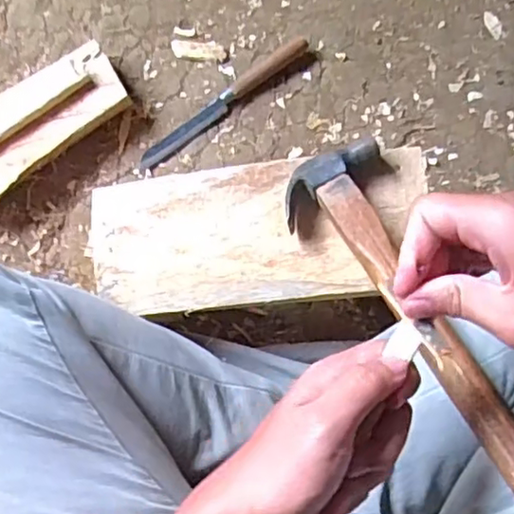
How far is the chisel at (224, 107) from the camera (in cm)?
66.5
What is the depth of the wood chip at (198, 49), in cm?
67.6
